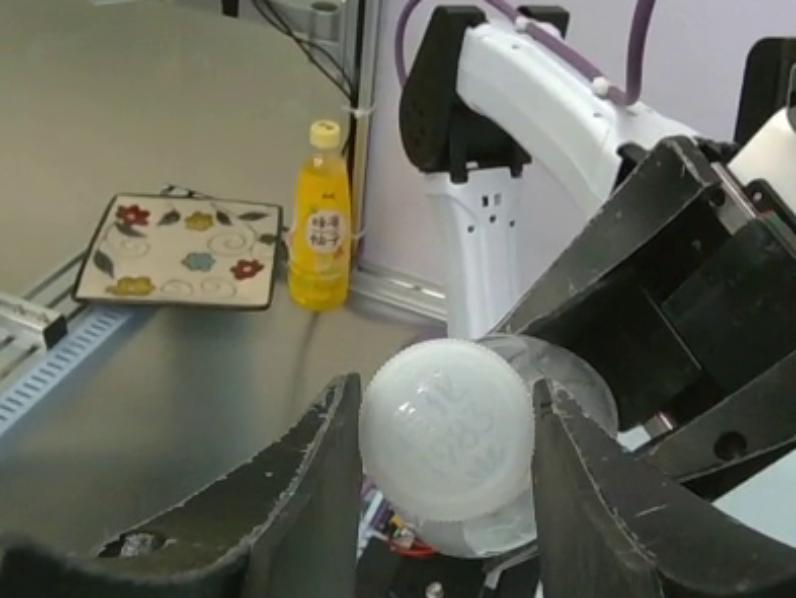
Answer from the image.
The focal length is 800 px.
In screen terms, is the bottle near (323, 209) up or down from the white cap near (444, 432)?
up
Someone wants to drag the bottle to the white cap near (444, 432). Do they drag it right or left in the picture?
right
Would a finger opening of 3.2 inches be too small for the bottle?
no
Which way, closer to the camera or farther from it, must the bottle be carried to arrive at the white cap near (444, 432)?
closer
